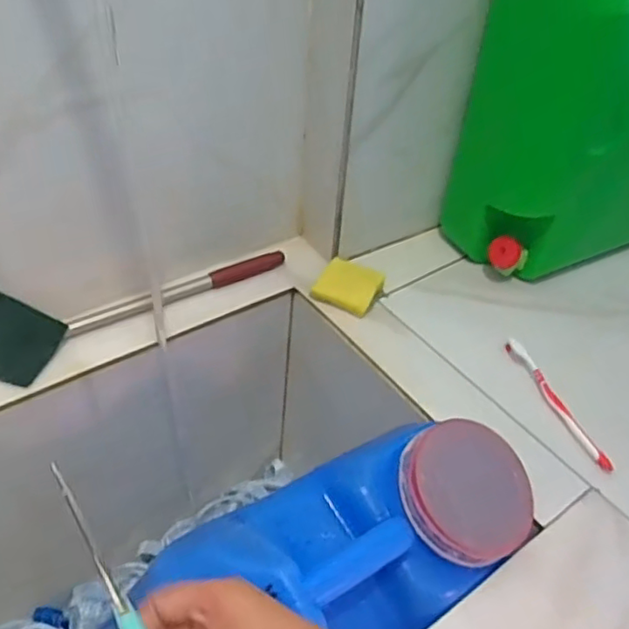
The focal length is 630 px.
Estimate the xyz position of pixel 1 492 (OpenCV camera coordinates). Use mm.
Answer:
(-374, 214, 773)

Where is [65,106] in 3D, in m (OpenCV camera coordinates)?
(-0.227, -0.190, 0.595)

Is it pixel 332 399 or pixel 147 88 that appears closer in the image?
pixel 147 88

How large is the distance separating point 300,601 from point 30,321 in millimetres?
415

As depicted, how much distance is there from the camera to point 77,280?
0.691 meters

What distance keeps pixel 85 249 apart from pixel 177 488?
0.399m

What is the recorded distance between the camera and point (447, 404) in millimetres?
670

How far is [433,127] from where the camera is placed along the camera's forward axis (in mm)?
768

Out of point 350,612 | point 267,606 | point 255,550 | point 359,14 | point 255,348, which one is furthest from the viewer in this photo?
point 255,348

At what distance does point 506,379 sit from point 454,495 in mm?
218

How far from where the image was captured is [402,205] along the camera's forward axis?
812mm

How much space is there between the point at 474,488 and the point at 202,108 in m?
0.469

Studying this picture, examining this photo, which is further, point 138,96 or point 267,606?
point 138,96

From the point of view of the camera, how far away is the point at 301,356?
33.46 inches

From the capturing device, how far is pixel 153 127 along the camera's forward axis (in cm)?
66.7

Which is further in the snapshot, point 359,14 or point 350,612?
point 359,14

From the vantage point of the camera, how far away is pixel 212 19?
2.065 feet

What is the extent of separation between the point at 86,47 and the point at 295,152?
0.849 feet

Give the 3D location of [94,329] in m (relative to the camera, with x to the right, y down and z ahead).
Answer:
(-0.236, 0.017, 0.693)

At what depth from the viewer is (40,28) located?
0.541 meters

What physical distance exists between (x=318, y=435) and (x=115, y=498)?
0.292 m

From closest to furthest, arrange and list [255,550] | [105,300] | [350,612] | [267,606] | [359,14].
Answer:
[267,606]
[255,550]
[350,612]
[359,14]
[105,300]

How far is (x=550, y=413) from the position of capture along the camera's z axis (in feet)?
2.134
